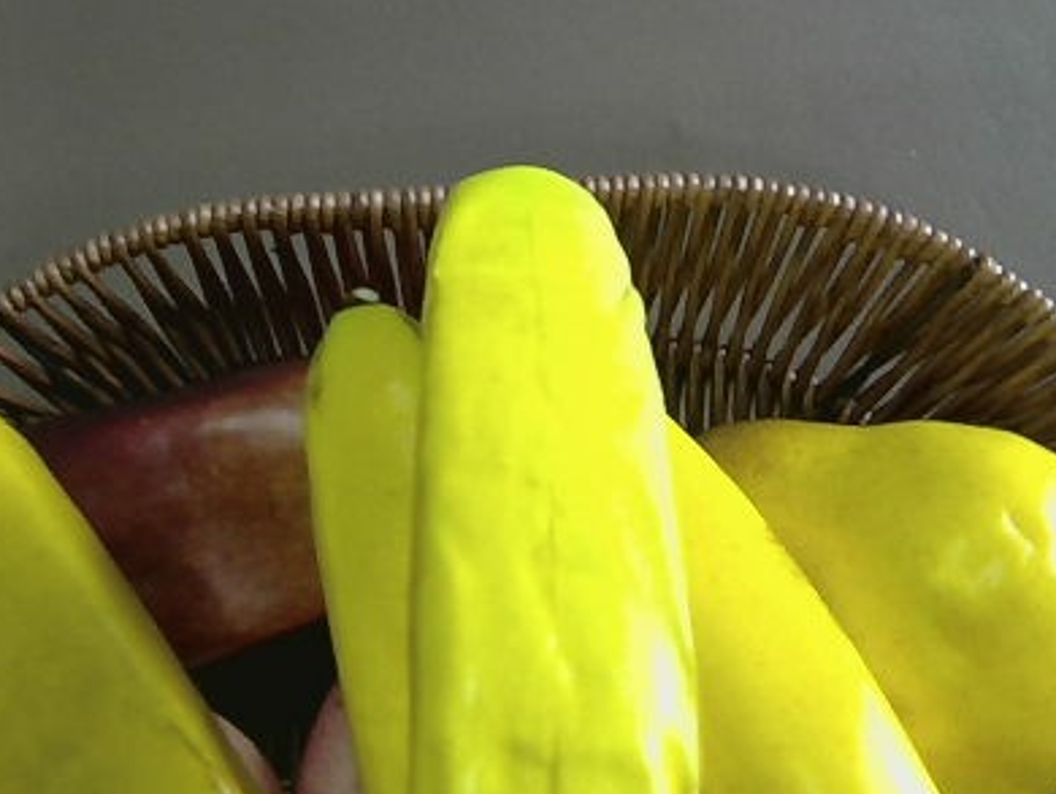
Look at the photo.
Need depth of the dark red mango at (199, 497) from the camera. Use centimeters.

24.9

